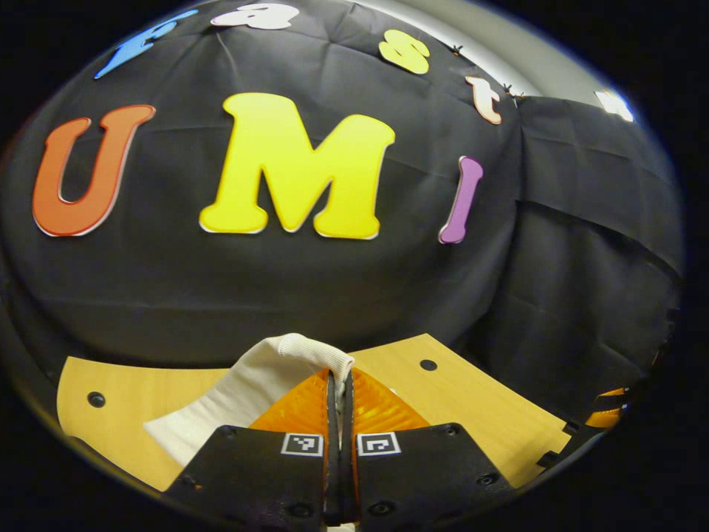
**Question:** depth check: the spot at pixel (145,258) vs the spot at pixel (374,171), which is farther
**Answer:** The spot at pixel (374,171) is further away.

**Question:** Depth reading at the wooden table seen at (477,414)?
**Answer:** Roughly 0.373 m.

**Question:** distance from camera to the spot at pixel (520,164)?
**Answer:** Close to 0.684 m.

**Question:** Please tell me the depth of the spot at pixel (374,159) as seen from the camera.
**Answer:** 0.424 m.

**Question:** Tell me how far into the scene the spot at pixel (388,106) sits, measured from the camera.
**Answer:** 0.392 m from the camera.

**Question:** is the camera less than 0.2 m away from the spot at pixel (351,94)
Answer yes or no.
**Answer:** No.

